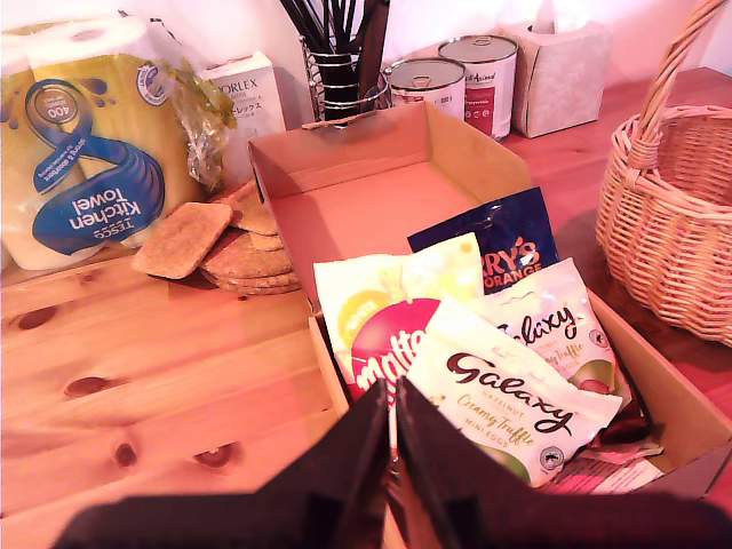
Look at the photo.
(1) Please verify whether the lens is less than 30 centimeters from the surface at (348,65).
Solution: no
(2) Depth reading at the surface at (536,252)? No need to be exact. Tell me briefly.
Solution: Maybe 36 centimeters.
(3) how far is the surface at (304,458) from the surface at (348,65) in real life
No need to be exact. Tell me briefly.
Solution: Approximately 54 centimeters.
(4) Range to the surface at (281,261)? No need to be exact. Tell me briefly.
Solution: Depth: 51 centimeters.
